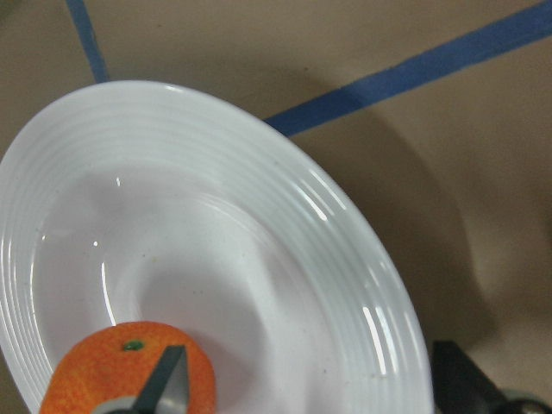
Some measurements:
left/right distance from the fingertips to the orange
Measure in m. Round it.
0.08 to the left
